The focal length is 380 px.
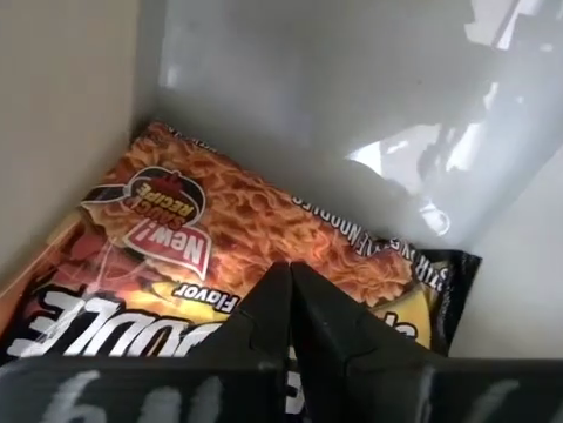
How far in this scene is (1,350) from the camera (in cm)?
8.2

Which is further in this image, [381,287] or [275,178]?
[275,178]

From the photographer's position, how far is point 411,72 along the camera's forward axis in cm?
11.2

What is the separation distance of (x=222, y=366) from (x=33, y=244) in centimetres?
8.4

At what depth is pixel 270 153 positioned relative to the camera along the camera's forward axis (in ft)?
0.44

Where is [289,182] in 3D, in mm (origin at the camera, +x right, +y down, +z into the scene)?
(3, -10, 140)

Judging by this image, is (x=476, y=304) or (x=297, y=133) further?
(x=476, y=304)

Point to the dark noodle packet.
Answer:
[184, 276]

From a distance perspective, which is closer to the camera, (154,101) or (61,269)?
(61,269)

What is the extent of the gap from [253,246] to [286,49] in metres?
0.06

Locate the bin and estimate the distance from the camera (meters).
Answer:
[373, 106], 0.119 meters

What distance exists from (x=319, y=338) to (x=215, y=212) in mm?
53

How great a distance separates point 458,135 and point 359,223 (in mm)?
45

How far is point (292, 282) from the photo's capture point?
3.61 inches

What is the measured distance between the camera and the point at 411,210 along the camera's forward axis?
137mm

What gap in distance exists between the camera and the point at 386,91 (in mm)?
116

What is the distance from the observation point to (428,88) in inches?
4.48

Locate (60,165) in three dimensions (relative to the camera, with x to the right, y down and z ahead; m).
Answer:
(-0.056, -0.012, 0.093)

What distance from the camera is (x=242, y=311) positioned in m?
0.07
